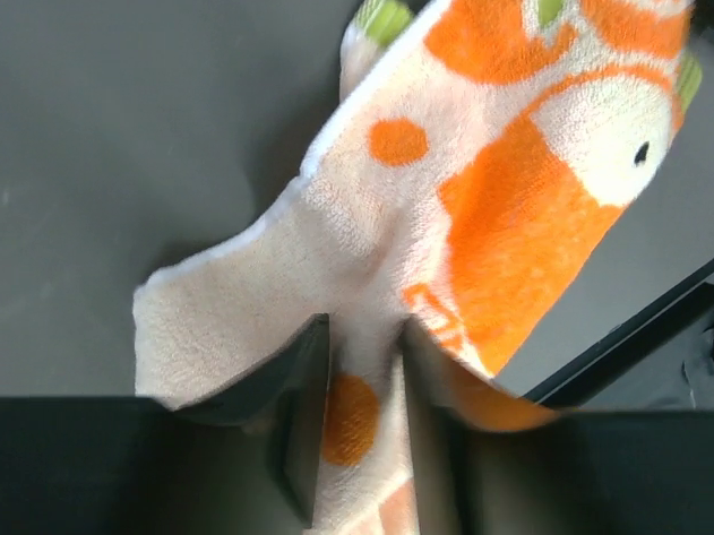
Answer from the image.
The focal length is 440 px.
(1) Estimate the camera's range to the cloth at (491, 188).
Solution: 0.151 m.
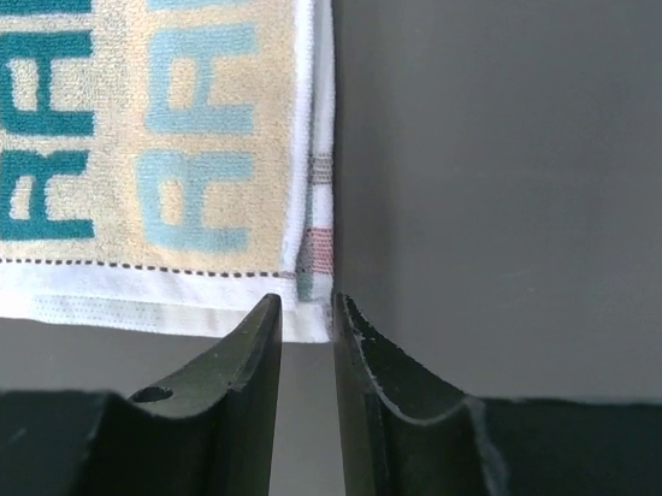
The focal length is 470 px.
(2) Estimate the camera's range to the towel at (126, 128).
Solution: 0.166 m.
